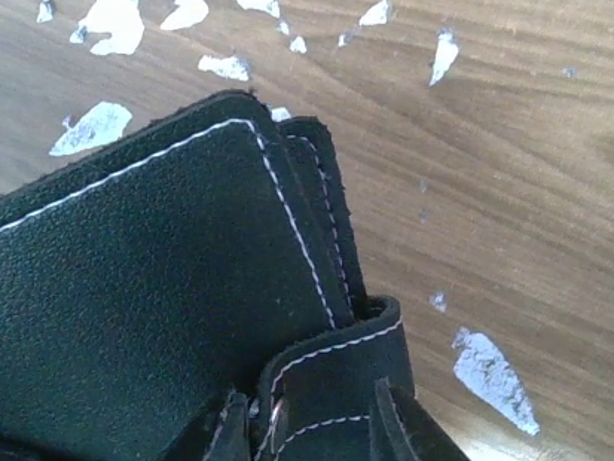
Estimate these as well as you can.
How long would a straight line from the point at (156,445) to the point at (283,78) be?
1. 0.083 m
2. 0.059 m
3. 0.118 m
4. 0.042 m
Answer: 3.
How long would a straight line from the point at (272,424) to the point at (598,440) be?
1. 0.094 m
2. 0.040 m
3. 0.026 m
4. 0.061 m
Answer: 1.
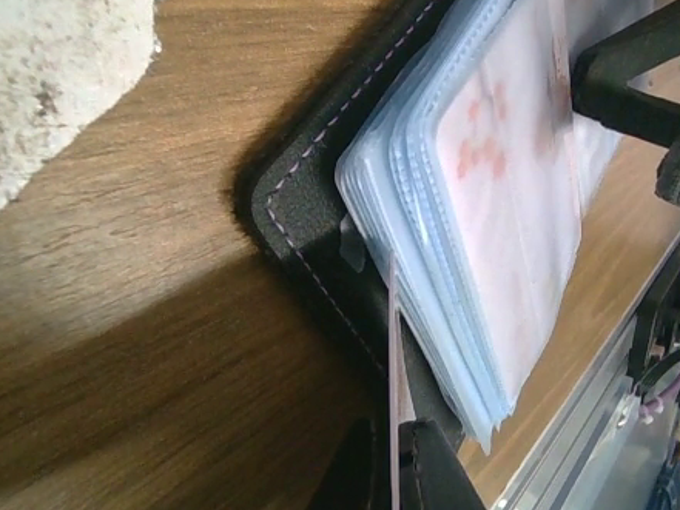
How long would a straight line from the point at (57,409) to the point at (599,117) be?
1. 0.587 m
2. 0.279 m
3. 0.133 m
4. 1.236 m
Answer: 3.
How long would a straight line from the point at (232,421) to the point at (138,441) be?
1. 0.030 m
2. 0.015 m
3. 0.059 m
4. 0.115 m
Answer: 2.
